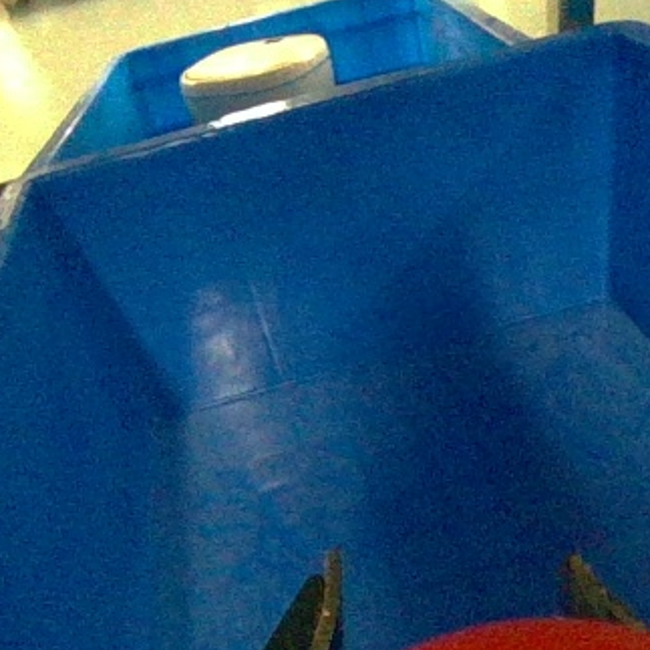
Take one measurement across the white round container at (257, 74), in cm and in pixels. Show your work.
Real size ≈ 13.8 cm
Edge pixels: (184, 93), (328, 56)
Apparent size = √((328 - 184)² + (93 - 56)²) = 149 px
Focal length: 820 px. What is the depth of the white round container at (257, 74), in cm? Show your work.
Depth = focal length · real size / apparent size = 820 · 13.8 / 149 = 75.9 cm
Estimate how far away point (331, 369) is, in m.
0.53
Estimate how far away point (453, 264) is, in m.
0.51
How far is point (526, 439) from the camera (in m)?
0.46
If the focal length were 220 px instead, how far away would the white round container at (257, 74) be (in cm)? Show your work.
Depth = focal length · real size / apparent size = 220 · 13.8 / 149 = 20.4 cm
